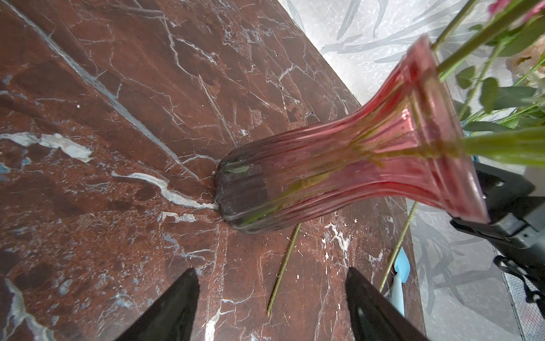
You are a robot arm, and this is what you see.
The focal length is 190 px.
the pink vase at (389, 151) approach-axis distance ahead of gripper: 31 mm.
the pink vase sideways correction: 62 mm right.
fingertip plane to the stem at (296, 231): 172 mm.
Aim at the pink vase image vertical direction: Up.
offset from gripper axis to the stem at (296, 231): 42 mm right, 133 mm down.
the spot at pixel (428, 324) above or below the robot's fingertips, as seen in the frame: Below.
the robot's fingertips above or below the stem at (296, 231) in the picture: Below.
